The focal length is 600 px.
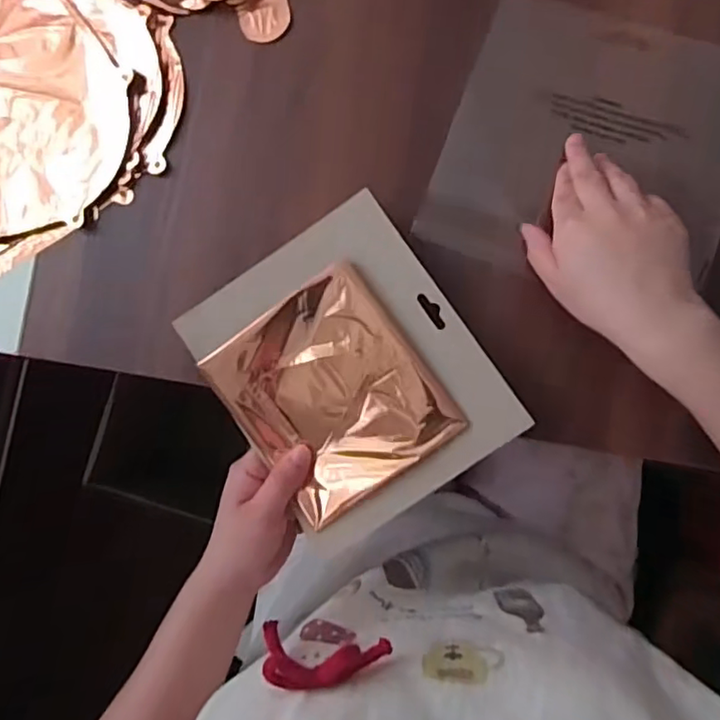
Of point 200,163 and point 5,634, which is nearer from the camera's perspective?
point 200,163

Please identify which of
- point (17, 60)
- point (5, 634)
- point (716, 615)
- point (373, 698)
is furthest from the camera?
point (5, 634)

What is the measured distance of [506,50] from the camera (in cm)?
42.0

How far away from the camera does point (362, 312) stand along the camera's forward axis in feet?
1.322

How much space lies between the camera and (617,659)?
0.322 m

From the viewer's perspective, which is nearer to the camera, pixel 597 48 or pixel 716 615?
pixel 597 48

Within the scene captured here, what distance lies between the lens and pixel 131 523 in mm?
1444

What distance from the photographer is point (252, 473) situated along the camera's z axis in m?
0.414

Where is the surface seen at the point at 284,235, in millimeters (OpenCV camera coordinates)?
(-55, -90, 429)

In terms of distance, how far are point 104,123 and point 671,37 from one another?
41.4 cm

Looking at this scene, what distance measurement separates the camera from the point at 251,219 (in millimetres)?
431

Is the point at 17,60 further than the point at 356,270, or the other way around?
the point at 17,60

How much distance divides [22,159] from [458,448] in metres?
0.384

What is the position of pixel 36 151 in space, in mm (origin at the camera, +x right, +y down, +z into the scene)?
(-245, -158, 445)

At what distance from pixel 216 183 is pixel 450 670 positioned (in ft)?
1.130

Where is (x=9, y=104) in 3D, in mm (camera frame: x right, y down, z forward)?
(-267, -195, 444)

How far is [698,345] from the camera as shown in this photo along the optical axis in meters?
0.337

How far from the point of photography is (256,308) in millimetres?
408

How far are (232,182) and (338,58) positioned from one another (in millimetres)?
120

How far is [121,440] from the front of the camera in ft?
3.076

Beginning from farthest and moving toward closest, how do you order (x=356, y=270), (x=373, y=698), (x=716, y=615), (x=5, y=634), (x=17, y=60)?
1. (x=5, y=634)
2. (x=716, y=615)
3. (x=17, y=60)
4. (x=356, y=270)
5. (x=373, y=698)

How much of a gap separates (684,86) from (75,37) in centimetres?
44.9

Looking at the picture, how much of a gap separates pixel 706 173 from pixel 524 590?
0.309 m
